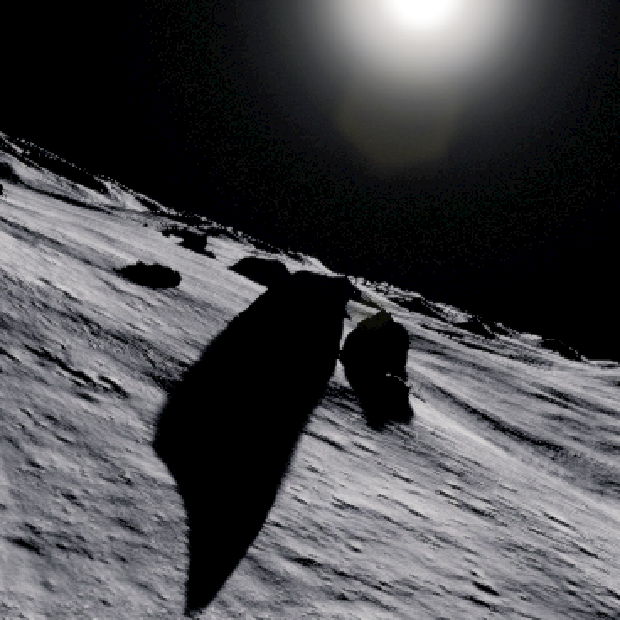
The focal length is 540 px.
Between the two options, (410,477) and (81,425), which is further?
(410,477)

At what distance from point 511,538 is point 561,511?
8.75 meters

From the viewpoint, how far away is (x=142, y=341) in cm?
2510

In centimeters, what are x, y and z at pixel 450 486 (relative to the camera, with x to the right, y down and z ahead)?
(616, 774, 2214)

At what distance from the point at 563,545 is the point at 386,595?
11423 millimetres

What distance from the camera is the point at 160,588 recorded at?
999 centimetres

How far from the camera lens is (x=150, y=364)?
22647 mm

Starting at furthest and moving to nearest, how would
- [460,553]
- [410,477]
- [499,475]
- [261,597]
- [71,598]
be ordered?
1. [499,475]
2. [410,477]
3. [460,553]
4. [261,597]
5. [71,598]

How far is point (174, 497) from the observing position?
13.3 metres

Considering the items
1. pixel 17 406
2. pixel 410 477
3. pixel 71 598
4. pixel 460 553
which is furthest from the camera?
pixel 410 477

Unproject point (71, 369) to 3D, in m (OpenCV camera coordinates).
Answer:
(-7.79, 2.15, 18.55)

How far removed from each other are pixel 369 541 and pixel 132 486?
6.68 meters

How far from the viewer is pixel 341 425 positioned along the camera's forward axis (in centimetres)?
2545

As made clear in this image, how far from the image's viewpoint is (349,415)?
27833 millimetres

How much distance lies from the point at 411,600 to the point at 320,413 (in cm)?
1391

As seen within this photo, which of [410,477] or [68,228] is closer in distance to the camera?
[410,477]

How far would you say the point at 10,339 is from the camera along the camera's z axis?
1861 cm

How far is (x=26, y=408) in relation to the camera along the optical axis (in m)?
14.8

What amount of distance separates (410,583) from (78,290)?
22.3 metres

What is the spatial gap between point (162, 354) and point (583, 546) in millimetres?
19953

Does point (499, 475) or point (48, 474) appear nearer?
point (48, 474)

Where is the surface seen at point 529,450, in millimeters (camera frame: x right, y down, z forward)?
(30368, 19515, 69630)

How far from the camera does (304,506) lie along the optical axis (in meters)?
15.5
